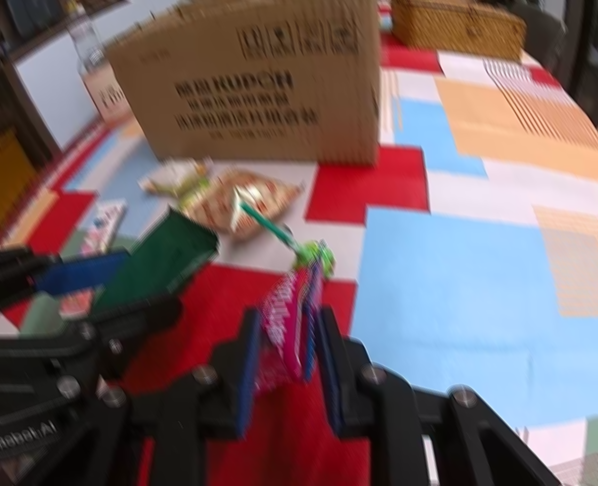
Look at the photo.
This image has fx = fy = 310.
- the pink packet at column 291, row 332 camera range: 9.8cm.
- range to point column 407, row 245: 20.6cm.
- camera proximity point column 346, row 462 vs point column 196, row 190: Point column 346, row 462.
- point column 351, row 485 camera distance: 12.1cm.
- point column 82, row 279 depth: 13.4cm.
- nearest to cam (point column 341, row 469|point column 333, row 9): Point column 341, row 469.
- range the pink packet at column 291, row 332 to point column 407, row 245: 13.6cm.
